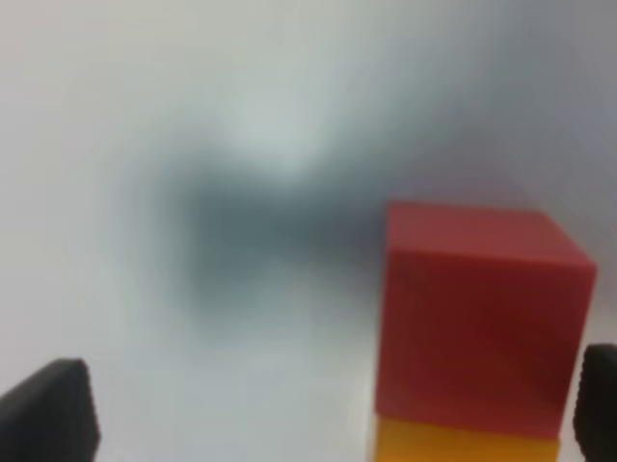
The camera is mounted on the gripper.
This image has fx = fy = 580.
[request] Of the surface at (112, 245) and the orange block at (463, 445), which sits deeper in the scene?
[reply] surface at (112, 245)
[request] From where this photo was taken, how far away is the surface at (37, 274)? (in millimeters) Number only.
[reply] 175
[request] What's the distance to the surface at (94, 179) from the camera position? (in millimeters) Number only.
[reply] 166
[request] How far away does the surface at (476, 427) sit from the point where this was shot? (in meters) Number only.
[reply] 0.127
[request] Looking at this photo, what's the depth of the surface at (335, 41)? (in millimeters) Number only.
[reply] 145
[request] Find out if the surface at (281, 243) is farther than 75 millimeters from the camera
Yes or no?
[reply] yes
